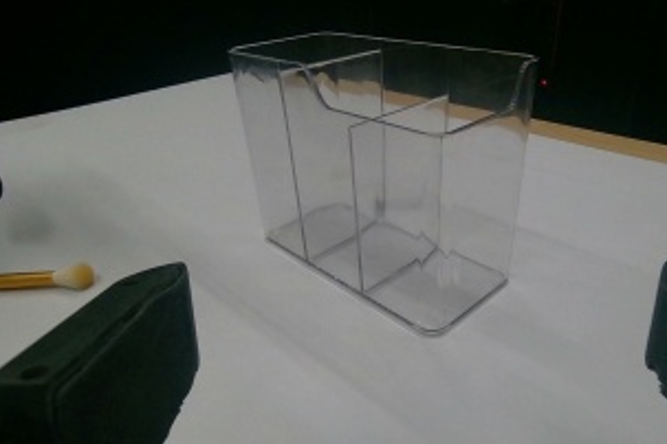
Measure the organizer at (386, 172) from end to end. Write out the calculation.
Real size: about 12.0 cm
Opposite edges: (356, 291), (385, 37)
Apparent size = sqrt((385 - 356)^2 + (291 - 37)^2) = 256 px
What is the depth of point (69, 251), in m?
0.268
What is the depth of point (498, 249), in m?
0.206
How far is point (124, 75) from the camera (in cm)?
91.3
